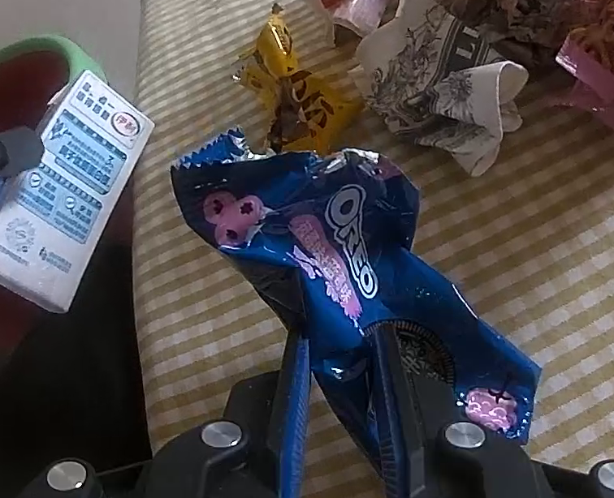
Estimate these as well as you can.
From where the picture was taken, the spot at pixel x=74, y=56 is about 29.3 cm away.
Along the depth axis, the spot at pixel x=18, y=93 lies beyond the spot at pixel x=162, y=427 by 18.6 cm.
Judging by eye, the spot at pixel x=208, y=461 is 7.2 cm from the camera.
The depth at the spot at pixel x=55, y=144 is 20.9 cm.
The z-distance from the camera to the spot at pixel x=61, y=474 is 6.8 cm.
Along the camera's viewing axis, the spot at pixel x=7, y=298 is 24.7 cm out.
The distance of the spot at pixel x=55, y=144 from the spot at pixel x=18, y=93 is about 22.6 cm.
